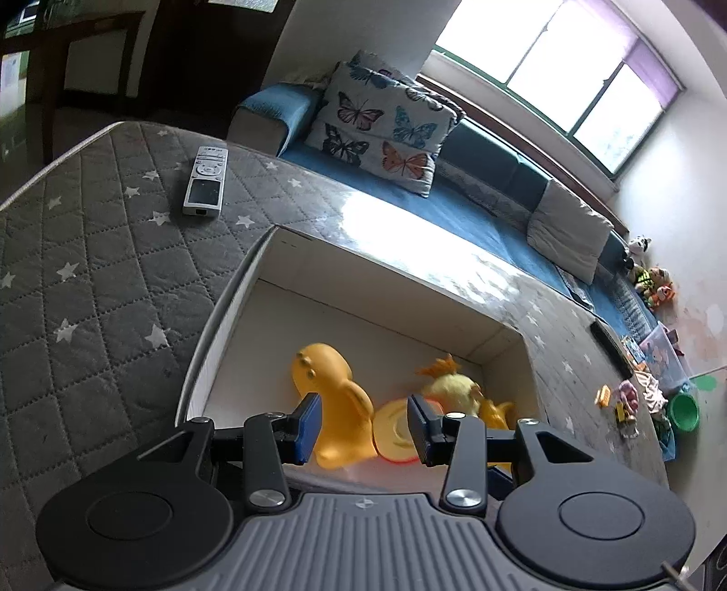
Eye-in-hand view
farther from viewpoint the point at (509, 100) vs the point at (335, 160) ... The point at (509, 100).
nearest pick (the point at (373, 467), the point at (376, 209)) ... The point at (373, 467).
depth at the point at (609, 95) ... 1.8 meters.
